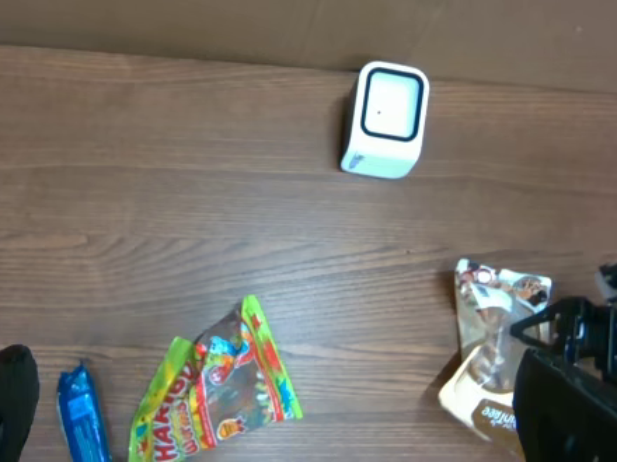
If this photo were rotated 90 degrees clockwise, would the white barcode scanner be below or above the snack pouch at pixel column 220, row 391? Below
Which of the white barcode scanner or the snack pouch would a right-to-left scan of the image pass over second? The snack pouch
